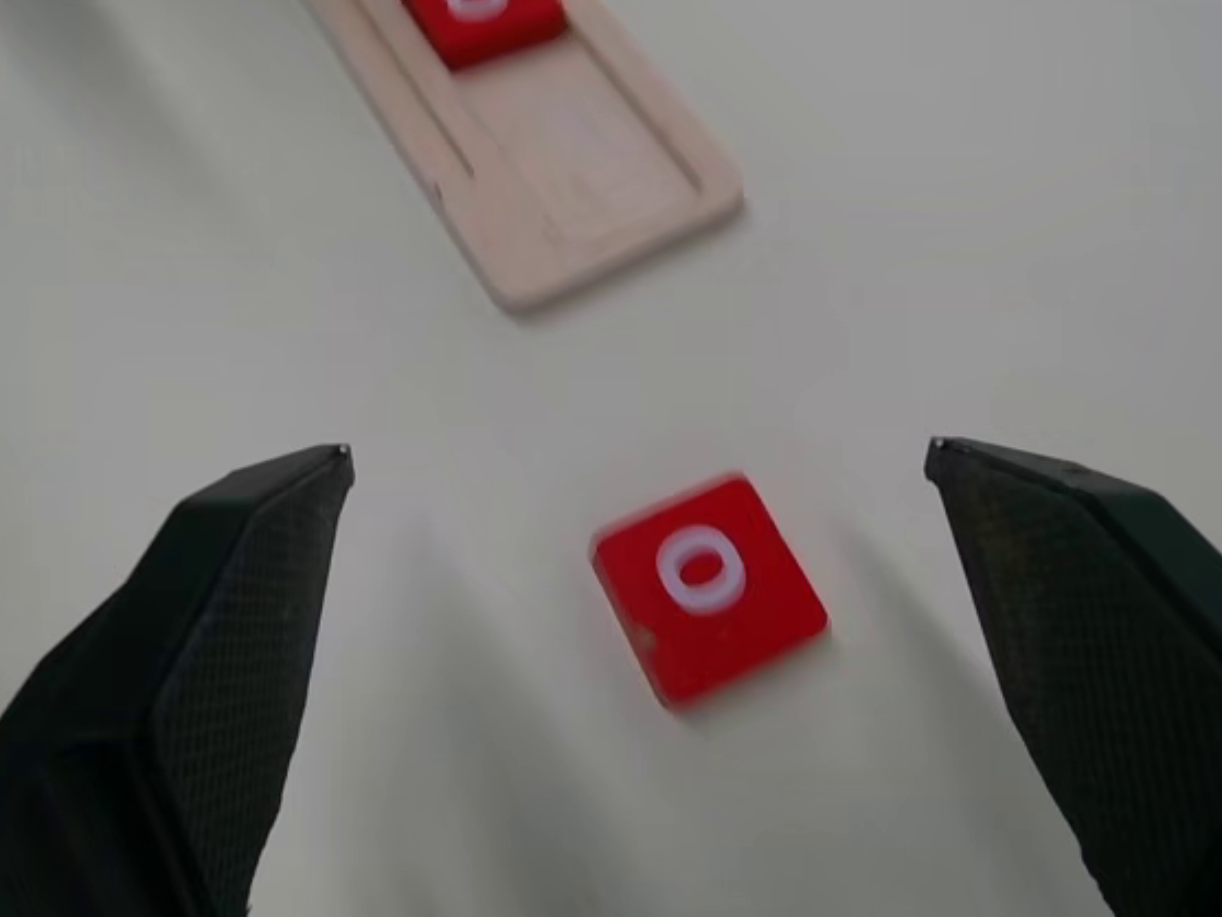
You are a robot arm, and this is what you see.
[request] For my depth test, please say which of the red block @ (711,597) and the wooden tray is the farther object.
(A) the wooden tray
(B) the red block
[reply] A
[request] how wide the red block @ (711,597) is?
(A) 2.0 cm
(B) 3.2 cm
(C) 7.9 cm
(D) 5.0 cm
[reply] B
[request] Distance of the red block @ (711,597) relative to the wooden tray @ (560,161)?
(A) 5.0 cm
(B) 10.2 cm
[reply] B
